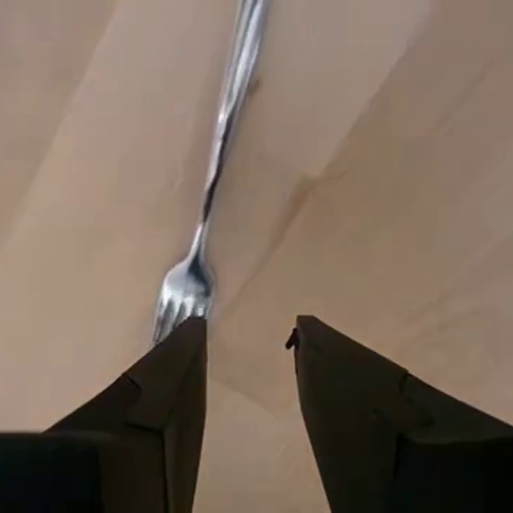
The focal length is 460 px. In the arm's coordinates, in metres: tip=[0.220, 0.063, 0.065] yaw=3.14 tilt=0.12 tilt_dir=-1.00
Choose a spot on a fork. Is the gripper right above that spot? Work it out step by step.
Fork: at (205, 214)
Going straight down, the gripper lands at: (252, 263)
Offset right in the image ~ -0.018 m
Offset up in the image ~ 0.020 m
Image right, in the arm's axes = (cos(yaw), sin(yaw)) = (cos(3.14), sin(3.14)) = (-1.000, 0.002)
Image up, in the arm's axes = (-sin(yaw), cos(yaw)) = (-0.002, -1.000)
Move = offset right * image right + offset up * image up = -0.018 * (-1.000, 0.002) + 0.020 * (-0.002, -1.000) = (0.018, -0.020) m
New position = tip + move = (0.220, 0.063) + (0.018, -0.020) = (0.238, 0.043) m
Length of the move = sqrt(0.018**2 + (-0.020)**2) = 0.027 m
Lined up (within 0.02 m)? 0.027 >= 0.02, so no
